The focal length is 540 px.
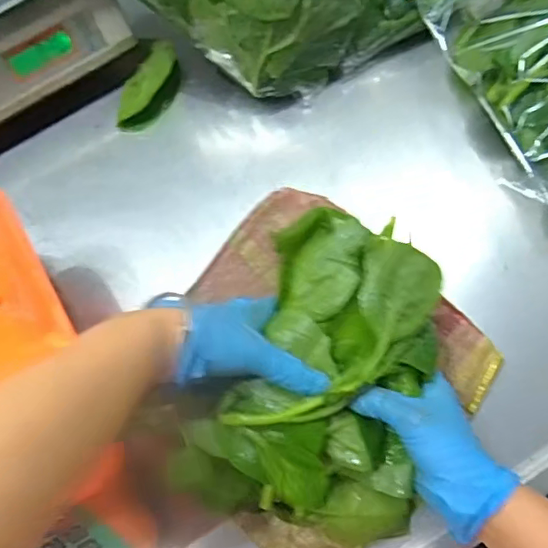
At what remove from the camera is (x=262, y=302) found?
41.2 cm

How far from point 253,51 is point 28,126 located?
23.1 cm

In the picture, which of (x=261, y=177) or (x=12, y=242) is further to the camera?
(x=261, y=177)

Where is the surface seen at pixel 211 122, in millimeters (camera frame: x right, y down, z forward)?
(-60, -148, 578)

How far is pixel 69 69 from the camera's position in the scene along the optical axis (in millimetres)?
551

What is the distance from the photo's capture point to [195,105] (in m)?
0.584

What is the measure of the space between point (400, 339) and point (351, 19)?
328 mm

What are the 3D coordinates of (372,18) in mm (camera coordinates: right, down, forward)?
(101, -249, 562)

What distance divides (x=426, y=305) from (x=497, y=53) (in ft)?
0.928

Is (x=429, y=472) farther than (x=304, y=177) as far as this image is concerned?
No

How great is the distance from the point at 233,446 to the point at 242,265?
190 millimetres

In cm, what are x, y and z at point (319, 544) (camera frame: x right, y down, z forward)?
(3.6, 21.8, 40.8)

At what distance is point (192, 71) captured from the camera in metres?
0.588

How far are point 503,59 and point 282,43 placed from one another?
207 millimetres

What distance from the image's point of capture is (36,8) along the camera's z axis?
0.518m

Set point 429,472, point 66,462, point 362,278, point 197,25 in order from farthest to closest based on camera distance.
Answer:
1. point 197,25
2. point 362,278
3. point 429,472
4. point 66,462

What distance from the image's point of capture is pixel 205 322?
33.9 centimetres

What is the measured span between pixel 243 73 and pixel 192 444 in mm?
357

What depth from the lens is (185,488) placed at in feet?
1.158

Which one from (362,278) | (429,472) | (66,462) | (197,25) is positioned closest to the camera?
(66,462)

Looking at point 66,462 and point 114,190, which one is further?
point 114,190

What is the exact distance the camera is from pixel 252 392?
0.372 meters

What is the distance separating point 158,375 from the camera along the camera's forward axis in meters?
0.319
